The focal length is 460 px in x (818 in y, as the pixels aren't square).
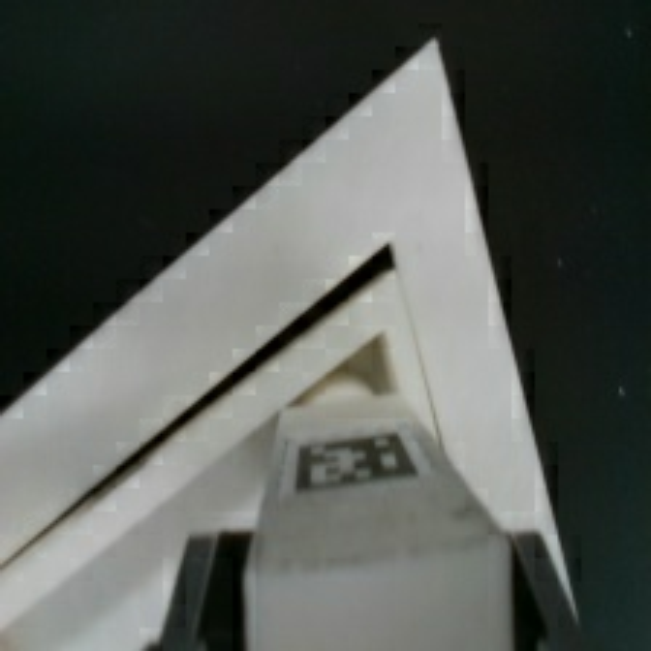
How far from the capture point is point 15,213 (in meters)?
0.148

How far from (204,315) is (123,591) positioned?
0.073m

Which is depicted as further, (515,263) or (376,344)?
(515,263)

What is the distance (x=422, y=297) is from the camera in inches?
4.47

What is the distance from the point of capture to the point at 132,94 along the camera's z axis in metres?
0.142

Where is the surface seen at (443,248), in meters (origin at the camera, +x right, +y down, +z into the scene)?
(0.028, -0.010, 0.112)

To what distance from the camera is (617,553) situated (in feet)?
0.478

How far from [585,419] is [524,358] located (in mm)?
22

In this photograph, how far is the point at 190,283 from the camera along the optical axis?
0.117 meters

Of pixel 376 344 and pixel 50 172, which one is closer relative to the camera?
pixel 376 344

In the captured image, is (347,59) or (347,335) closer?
(347,335)

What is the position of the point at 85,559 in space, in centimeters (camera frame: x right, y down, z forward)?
(-6.7, 3.7, 12.6)

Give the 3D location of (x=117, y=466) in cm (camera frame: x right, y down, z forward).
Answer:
(-5.7, 2.2, 12.3)

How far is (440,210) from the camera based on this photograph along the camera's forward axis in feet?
0.367

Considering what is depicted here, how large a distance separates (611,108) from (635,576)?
0.272 ft

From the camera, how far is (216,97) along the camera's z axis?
5.55 inches

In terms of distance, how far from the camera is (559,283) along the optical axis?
0.140 metres

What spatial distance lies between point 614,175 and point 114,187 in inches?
6.00

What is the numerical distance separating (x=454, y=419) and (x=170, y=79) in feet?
0.332

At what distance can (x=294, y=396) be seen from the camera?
0.389 feet

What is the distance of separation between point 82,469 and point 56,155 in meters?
0.060
